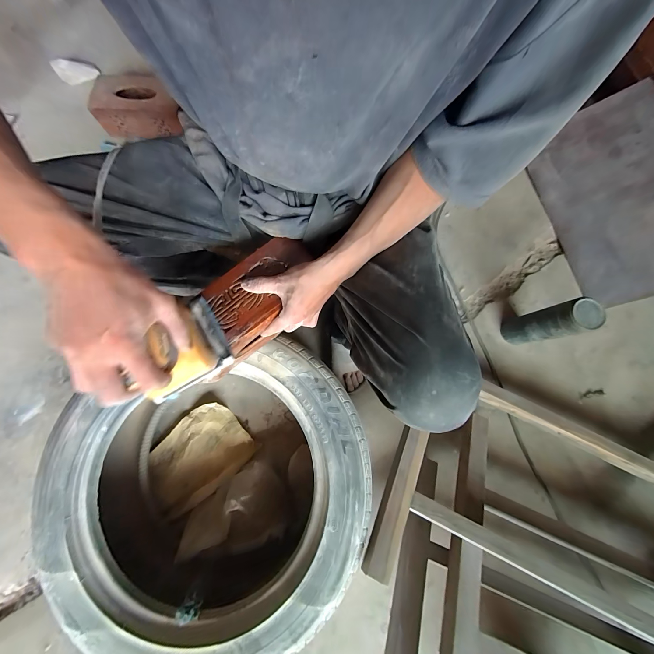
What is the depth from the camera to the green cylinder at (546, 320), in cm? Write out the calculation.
Opposite edges: (500, 335), (604, 309)
Actual size parallel to the image plane ≈ 23.9 cm
Size in pixels = sqrt((604 - 500)^2 + (335 - 309)^2) = 107 px
Focal length ≈ 280 px
Depth = focal length * actual size / size in pixels = 280 * 23.9 / 107 = 62.5 cm
